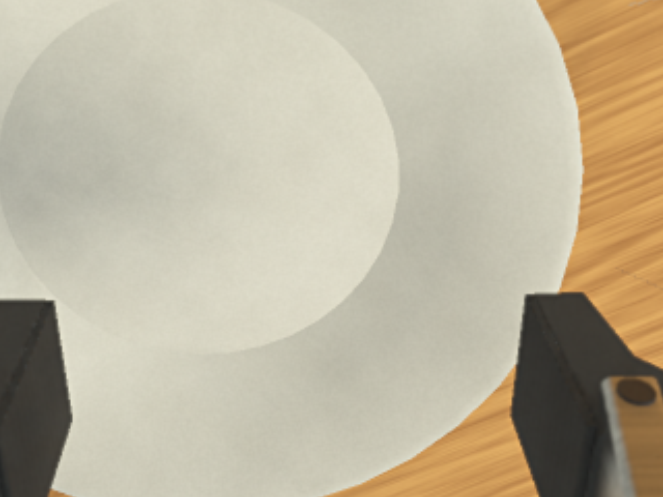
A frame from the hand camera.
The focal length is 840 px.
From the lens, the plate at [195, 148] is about 18.3 cm away.
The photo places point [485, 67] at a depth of 16.8 cm.
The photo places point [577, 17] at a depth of 18.0 cm.
